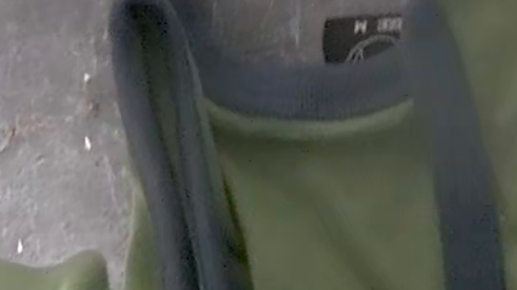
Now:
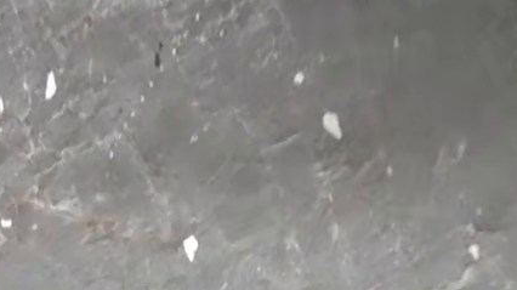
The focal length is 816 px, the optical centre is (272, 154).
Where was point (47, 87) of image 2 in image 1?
out of view
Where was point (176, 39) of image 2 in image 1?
out of view
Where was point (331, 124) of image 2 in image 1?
out of view
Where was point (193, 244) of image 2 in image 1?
out of view
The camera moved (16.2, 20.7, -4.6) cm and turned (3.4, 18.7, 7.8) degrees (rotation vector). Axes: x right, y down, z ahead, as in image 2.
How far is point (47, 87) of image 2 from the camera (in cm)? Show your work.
Same point in image 1: out of view, so can't triangulate
Estimated depth ≈ 23.9 cm
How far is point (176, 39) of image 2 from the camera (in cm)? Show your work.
Same point in image 1: out of view, so can't triangulate
Estimated depth ≈ 22.7 cm
